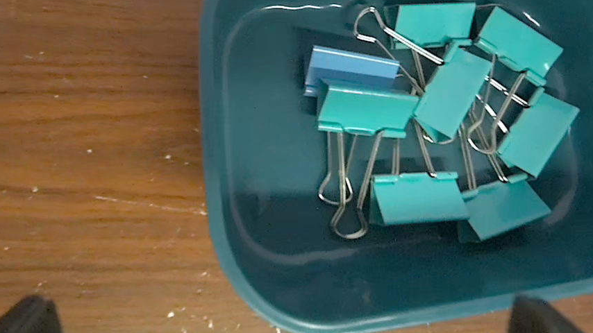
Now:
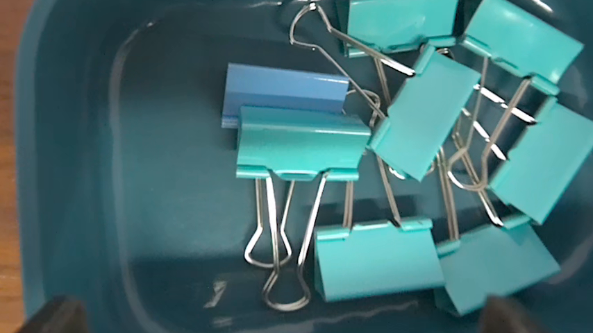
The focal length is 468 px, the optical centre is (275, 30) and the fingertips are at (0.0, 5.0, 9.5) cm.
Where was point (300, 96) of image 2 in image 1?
[364, 73]
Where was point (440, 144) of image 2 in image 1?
[461, 119]
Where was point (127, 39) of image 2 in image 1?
[236, 27]
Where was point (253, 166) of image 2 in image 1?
[330, 123]
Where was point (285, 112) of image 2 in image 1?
[354, 84]
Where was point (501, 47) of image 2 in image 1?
[505, 47]
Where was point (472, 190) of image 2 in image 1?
[485, 153]
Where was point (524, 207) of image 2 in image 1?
[523, 166]
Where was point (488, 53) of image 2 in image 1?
[495, 51]
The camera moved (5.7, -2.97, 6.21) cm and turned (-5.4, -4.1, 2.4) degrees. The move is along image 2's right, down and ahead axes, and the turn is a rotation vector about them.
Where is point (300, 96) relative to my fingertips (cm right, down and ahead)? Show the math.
Same point in image 1: (364, 73)
Lens distortion: small
Corrected for the turn = (364, 73) rotated by (5.4, 4.1, -2.4) degrees = (400, 25)
Shift in x = 400 - 300 = 100 px
Pixels from centre = 400 - 275 = 125 px
Depth = (focal length * move right - pixels from centre * move ahead) / shift = (468 * 5.7 - 125 * 6.21) / 100 = (2667.6 - 776.25) / 100 = 1891.35 / 100 = 18.9 cm
Right of the camera: about 1.0 cm
Down from the camera: about 2.5 cm
Offset = (right, down, depth) - fingertips = (1.0, 2.5, 18.9) - (0.0, 5.0, 9.5) = (1.0, -2.5, 9.4) cm
Between the fingers? no
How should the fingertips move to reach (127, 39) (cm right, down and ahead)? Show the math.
Same point in image 1: (236, 27)
Lens distortion: small
Corrected for the turn = (236, 27) rotated by (5.4, 4.1, -2.4) degrees = (268, -16)
Shift in x = 268 - 127 = 141 px
Pixels from centre = 268 - 275 = -7 px
Depth = (focal length * move right - pixels from centre * move ahead) / shift = (468 * 5.7 - (-7) * 6.21) / 141 = (2667.6 - (-43.47)) / 141 = 2711.07 / 141 = 19.2 cm
Right of the camera = (x - centre x) * depth / focal length = (127 - 275) * 19.2 / 468 = -6.1 cm
Down from the camera = (y - centre y) * depth / focal length = (39 - 30) * 19.2 / 468 = 0.4 cm
Offset = (right, down, depth) - fingertips = (-6.1, 0.4, 19.2) - (0.0, 5.0, 9.5) = (-6.1, -4.6, 9.7) cm
Between the fingers? no
